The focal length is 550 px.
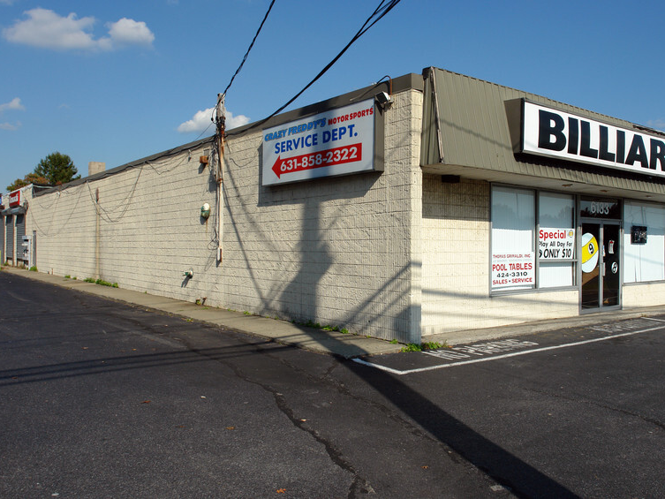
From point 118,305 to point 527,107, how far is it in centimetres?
1174

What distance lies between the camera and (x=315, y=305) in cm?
1132

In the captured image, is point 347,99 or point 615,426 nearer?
point 615,426

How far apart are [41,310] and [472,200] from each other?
417 inches

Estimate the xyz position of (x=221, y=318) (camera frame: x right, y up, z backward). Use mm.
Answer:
(-2503, -1557, -12737)

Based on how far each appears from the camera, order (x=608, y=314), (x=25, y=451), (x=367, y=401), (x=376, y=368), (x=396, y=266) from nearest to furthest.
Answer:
(x=25, y=451), (x=367, y=401), (x=376, y=368), (x=396, y=266), (x=608, y=314)

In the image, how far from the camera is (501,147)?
9706 millimetres

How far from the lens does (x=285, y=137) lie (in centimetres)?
1191

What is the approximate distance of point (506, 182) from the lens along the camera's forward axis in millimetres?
11227

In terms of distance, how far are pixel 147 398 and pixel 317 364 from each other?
2600 millimetres

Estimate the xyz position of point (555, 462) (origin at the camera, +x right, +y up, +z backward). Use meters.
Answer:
(1.80, -1.72, -4.38)

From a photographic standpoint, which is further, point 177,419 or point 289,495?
point 177,419

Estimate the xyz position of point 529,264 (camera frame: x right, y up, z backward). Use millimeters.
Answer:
(4297, -326, -11863)

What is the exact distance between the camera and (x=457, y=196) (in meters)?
10.5

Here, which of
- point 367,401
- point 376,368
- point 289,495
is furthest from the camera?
point 376,368

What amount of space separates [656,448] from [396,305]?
17.0ft

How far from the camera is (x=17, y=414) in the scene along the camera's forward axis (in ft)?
18.8

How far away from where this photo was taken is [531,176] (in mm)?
10170

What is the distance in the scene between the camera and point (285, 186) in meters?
12.2

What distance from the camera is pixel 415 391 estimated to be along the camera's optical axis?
6564mm

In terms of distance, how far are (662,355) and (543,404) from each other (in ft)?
12.7

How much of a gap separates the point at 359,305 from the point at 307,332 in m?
1.20
